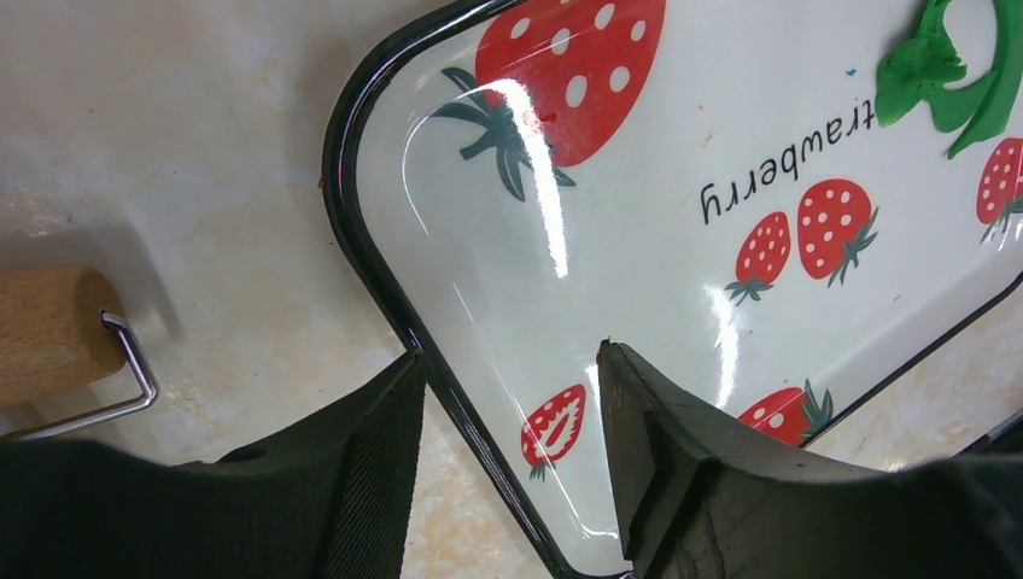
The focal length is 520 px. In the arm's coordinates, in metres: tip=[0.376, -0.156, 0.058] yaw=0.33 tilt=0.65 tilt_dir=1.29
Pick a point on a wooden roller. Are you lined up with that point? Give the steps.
Wooden roller: pixel (62, 350)
Where the gripper would land if lowered vertically: (480, 315)
Offset right in the picture: about -0.102 m
Offset up in the picture: about 0.020 m (measured in the arm's xy plane; from this camera angle, the point appears below the landing spot)
Picture right, in the arm's axes = (cos(yaw), sin(yaw)) = (cos(0.33), sin(0.33)) = (0.946, 0.324)
Picture up, in the arm's axes = (-sin(yaw), cos(yaw)) = (-0.324, 0.946)
Move = offset right * picture right + offset up * picture up = -0.102 * (0.946, 0.324) + 0.020 * (-0.324, 0.946) = (-0.103, -0.014) m
New position = tip + move = (0.376, -0.156) + (-0.103, -0.014) = (0.273, -0.170) m
Length of the move = sqrt((-0.103)^2 + (-0.014)^2) = 0.104 m
Lined up (within 0.02 m)? 0.104 >= 0.02, so no
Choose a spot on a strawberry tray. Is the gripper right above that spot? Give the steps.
Strawberry tray: pixel (619, 169)
Where the gripper would land if lowered vertically: (480, 315)
Offset right in the picture: about 0.051 m
Offset up in the picture: about 0.047 m
Picture right, in the arm's axes = (cos(yaw), sin(yaw)) = (cos(0.33), sin(0.33)) = (0.946, 0.324)
Picture up, in the arm's axes = (-sin(yaw), cos(yaw)) = (-0.324, 0.946)
Move = offset right * picture right + offset up * picture up = 0.051 * (0.946, 0.324) + 0.047 * (-0.324, 0.946) = (0.033, 0.061) m
New position = tip + move = (0.376, -0.156) + (0.033, 0.061) = (0.409, -0.095) m
Length of the move = sqrt(0.033^2 + 0.061^2) = 0.069 m
Lined up (within 0.02 m)? 0.069 >= 0.02, so no
